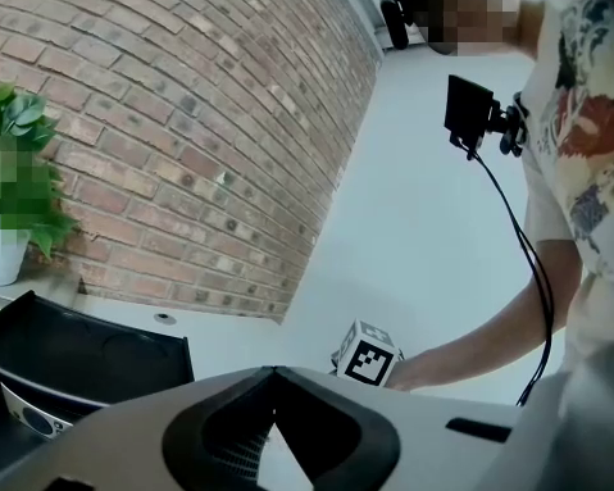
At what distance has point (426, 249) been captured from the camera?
2.276 feet

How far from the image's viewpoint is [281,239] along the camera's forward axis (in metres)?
0.735

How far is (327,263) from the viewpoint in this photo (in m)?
0.863

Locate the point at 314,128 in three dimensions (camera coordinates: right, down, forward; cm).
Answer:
(4.2, -46.8, 74.3)

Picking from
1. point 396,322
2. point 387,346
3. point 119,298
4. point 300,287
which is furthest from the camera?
point 300,287

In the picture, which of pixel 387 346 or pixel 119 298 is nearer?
pixel 387 346

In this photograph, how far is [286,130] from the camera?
0.637 meters

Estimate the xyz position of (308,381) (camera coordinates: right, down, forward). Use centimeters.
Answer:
(0.3, 6.6, 8.1)

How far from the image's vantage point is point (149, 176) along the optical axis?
351 millimetres

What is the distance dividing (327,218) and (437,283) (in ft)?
1.760

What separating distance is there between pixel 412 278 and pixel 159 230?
32.18 inches

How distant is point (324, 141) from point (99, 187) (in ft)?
2.627

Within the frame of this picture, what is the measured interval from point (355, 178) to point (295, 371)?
37.36 inches

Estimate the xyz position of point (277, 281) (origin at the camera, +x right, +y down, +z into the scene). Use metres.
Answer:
(-0.118, 0.145, 0.770)

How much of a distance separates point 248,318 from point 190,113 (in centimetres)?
68.0

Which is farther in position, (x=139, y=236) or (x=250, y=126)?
(x=250, y=126)

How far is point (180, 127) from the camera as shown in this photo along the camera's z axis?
381 mm

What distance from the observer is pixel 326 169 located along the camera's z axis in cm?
85.4

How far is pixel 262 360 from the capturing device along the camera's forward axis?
43.3 centimetres

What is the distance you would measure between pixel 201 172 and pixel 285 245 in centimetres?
40.7

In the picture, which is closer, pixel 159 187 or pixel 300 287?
pixel 159 187

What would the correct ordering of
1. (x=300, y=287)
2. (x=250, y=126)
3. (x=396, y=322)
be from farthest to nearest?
(x=300, y=287), (x=396, y=322), (x=250, y=126)

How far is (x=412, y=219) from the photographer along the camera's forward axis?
75.3 cm
